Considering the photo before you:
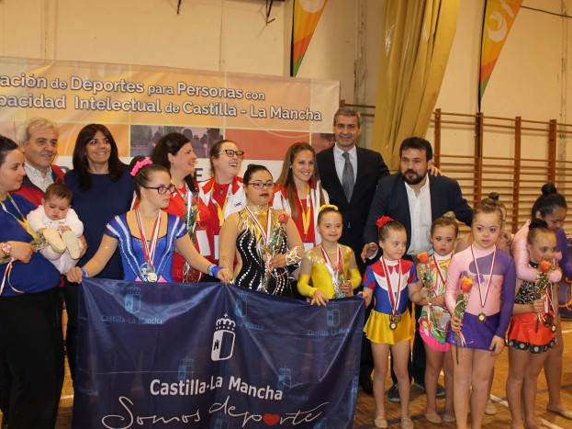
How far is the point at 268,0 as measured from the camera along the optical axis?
666 cm

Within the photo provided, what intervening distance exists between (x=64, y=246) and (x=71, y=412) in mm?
1650

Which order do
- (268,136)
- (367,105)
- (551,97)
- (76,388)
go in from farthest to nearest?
(551,97) > (367,105) > (268,136) > (76,388)

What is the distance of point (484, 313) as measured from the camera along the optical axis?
320 centimetres

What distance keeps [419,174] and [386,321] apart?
1.05 metres

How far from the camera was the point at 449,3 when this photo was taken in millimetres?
6647

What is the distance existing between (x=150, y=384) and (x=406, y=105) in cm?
497

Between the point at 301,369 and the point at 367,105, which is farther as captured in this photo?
the point at 367,105

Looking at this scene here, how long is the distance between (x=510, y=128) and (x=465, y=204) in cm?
520

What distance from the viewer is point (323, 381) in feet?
10.2

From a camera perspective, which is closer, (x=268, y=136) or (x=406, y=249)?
(x=406, y=249)

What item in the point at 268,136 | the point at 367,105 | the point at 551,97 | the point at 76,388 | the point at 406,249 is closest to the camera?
the point at 76,388

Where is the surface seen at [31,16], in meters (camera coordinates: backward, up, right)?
(-5.67, 2.08, -2.67)

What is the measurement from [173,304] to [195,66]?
163 inches

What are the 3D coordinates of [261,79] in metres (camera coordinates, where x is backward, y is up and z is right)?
(-5.85, 1.45, -0.27)

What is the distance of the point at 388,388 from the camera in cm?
436

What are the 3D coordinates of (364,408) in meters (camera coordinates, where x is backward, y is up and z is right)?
(-3.92, -1.40, 0.57)

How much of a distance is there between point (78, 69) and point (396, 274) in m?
3.62

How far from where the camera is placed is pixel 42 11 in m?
5.70

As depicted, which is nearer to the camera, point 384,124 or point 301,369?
point 301,369

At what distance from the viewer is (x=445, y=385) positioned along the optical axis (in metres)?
3.74

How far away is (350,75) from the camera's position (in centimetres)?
738

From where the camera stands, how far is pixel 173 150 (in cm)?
356
